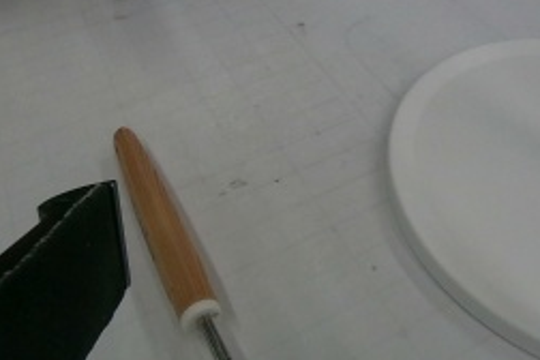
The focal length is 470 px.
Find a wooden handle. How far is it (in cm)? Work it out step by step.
Pixel: (176, 260)
Endpoints: (141, 229), (179, 215)
Size in pixels = √((179 − 141)² + (229 − 215)²) = 40 px
Physical size ≈ 1.8 cm
Depth = focal length × physical size ÷ size in pixels = 470 × 1.8 ÷ 40 = 21.1 cm
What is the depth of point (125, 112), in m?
0.28
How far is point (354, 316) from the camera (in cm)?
20.0
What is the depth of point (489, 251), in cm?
20.4
